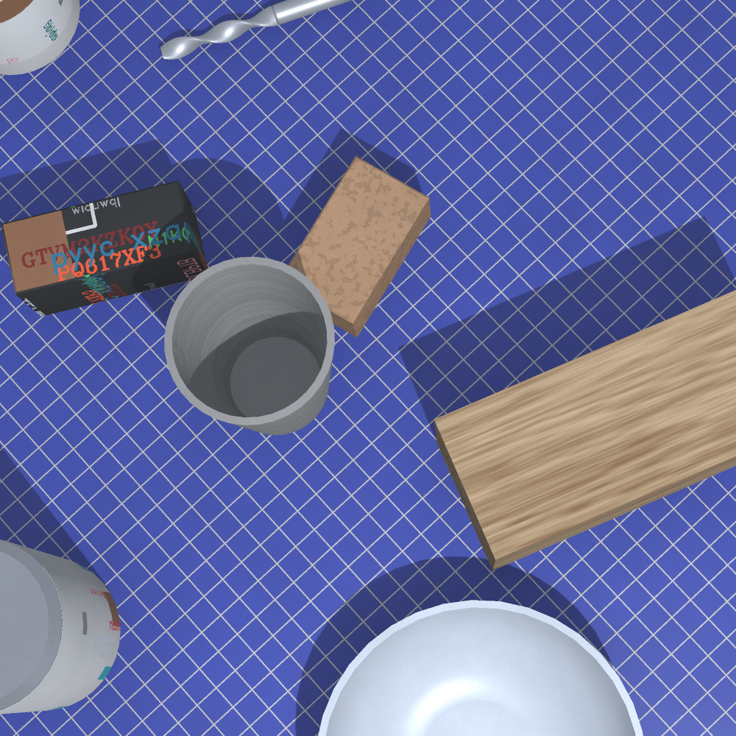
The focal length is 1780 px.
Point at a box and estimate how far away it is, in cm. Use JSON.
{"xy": [104, 249], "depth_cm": 75.7}
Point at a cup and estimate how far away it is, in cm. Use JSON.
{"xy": [252, 345], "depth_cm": 79.2}
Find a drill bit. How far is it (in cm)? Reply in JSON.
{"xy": [241, 26], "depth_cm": 81.4}
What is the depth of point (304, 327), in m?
0.759
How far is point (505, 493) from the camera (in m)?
0.706
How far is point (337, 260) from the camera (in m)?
0.766
